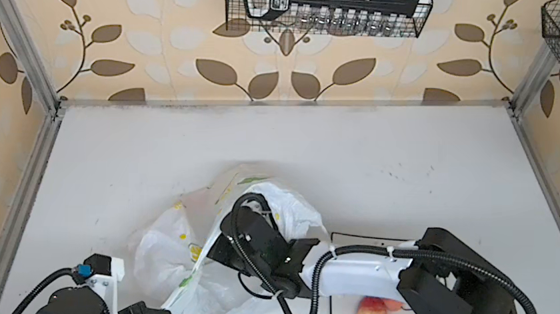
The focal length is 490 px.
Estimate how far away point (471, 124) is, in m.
1.194
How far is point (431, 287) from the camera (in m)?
0.514
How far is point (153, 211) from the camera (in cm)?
88.9
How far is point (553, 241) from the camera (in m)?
0.995
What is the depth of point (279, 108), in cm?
124.7
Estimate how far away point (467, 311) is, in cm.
51.3
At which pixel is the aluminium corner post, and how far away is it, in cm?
(538, 74), 117.2 cm
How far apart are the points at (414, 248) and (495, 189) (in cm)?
61.3
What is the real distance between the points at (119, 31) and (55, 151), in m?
0.319
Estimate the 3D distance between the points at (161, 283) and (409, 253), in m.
0.416
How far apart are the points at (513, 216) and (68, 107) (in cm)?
107.3
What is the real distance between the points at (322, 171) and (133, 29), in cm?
52.8
